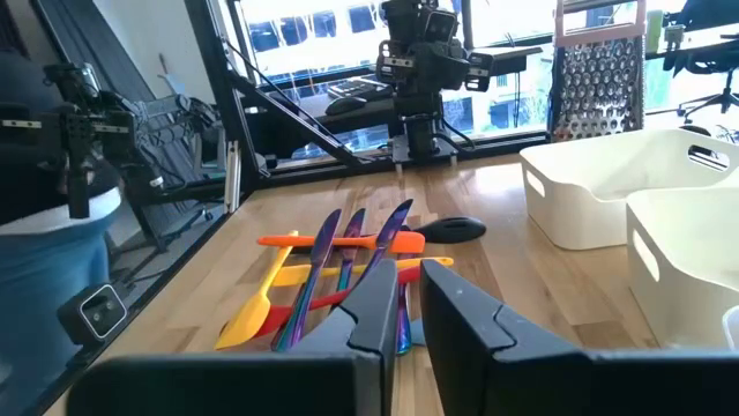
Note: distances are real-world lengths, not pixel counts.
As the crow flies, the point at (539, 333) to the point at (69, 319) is 17.7 inches.
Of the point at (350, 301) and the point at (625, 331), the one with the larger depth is the point at (625, 331).
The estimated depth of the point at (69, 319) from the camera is 14.2 inches.
